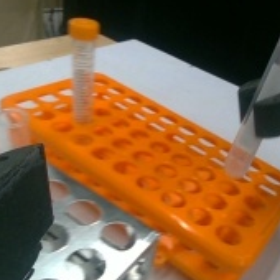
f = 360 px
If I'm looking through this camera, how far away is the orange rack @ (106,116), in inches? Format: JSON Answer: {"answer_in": 13.2}
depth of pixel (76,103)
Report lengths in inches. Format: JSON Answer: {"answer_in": 11.9}
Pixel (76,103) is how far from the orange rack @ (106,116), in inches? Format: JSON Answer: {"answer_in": 1.6}
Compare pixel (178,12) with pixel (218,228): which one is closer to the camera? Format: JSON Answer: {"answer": "pixel (218,228)"}
